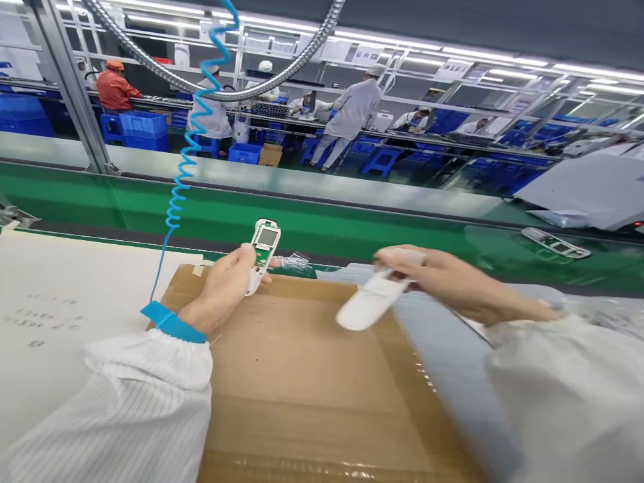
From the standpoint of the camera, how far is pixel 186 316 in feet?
0.578

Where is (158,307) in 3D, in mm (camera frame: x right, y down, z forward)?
(-165, 94, 176)

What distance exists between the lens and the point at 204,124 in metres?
2.434

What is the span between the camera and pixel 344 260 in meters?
0.482

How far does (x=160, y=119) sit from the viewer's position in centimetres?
213.3

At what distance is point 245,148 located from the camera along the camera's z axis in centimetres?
268.3

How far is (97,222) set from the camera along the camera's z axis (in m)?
0.614

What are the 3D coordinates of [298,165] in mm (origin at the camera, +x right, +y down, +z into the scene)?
(-455, -1960, 4191)

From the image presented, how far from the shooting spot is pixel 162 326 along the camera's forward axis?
0.541 feet

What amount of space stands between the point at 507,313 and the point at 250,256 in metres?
0.255

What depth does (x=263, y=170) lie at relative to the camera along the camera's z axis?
2997 millimetres

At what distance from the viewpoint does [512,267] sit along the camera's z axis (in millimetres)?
1424

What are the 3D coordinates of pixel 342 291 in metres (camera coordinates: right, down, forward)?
(0.029, 0.114, 0.406)
